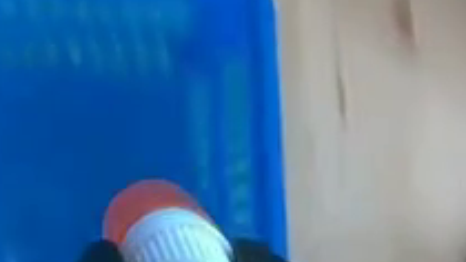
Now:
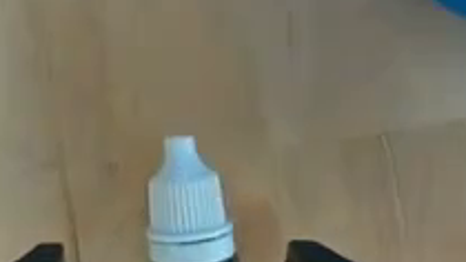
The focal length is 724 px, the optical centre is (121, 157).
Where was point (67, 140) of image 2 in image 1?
out of view
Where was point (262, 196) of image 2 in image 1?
out of view
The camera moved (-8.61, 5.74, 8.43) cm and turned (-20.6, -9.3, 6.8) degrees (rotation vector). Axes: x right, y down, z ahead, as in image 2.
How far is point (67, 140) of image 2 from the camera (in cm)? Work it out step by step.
Same point in image 1: out of view, so can't triangulate
Depth by eye ~ 15.5 cm
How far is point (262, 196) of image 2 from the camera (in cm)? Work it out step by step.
Same point in image 1: out of view, so can't triangulate
Depth by eye ~ 15.6 cm
